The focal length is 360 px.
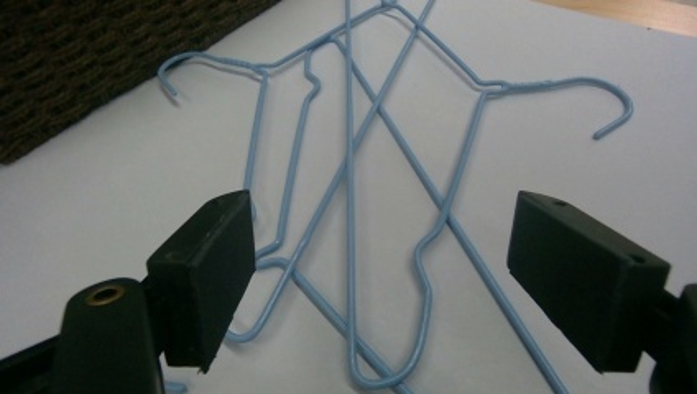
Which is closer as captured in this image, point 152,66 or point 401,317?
point 401,317

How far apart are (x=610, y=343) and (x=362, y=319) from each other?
4.86 inches

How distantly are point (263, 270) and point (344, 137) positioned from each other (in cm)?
11.0

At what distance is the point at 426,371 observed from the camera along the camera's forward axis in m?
0.163

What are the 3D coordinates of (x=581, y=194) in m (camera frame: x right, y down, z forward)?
(0.139, -0.001, 0.211)

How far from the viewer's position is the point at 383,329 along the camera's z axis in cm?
17.6

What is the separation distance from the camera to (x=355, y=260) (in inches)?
7.87

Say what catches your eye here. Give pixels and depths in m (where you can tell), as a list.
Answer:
- hangers (354,204)
- basket (99,56): 0.276 m

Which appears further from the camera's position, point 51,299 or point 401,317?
point 51,299

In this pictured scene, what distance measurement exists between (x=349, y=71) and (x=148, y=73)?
17.5 centimetres

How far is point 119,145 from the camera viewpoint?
270mm

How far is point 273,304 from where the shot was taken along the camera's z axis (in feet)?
0.612

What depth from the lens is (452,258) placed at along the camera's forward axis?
0.640 ft

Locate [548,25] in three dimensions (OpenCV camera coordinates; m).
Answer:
(0.178, -0.152, 0.315)

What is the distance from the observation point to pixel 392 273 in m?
0.193

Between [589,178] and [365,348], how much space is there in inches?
6.67

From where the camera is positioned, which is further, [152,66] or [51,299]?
[152,66]

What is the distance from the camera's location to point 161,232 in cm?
22.2
